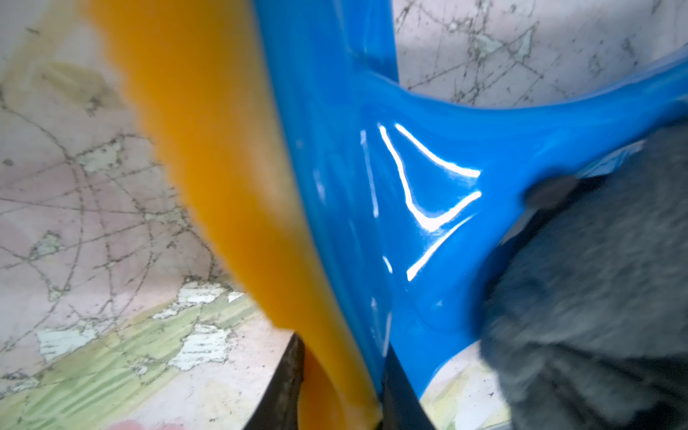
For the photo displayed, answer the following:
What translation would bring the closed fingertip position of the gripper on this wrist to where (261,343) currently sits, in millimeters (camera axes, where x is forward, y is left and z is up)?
(34, 41, -16)

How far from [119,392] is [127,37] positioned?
5.59 inches

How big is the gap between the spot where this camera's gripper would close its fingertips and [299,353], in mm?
25

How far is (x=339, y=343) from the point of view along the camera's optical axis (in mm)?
81

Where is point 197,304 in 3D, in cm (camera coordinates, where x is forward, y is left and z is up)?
(11.2, 6.6, -4.1)

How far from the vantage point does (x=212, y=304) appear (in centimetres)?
11.4

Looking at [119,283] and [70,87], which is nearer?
[70,87]

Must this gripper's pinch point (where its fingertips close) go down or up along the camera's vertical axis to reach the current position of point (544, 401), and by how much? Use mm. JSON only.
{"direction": "down", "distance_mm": 38}

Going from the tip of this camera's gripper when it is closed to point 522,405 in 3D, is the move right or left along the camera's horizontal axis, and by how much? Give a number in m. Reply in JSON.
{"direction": "right", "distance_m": 0.095}

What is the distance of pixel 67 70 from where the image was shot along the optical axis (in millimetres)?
76

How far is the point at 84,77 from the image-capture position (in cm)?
7.7

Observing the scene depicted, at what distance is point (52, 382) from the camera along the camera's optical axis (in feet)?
0.338

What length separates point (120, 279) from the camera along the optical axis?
99mm

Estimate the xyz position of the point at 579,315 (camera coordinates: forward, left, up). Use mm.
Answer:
(104, -104, -43)

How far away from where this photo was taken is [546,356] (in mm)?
115

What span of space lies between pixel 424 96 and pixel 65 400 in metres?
0.206

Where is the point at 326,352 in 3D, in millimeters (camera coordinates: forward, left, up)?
(79, 4, -44)

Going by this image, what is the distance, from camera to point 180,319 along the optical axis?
0.111 metres

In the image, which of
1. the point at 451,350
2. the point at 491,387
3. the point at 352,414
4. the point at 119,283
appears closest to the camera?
the point at 352,414

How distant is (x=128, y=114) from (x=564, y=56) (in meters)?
0.207

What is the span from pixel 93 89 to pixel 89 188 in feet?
0.106

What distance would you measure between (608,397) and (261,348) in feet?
0.522

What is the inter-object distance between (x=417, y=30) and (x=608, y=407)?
0.564 ft

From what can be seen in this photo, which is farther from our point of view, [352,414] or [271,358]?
[271,358]

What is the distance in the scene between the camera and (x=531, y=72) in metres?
0.127

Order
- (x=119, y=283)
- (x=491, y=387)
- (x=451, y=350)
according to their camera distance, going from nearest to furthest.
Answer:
(x=119, y=283) < (x=451, y=350) < (x=491, y=387)
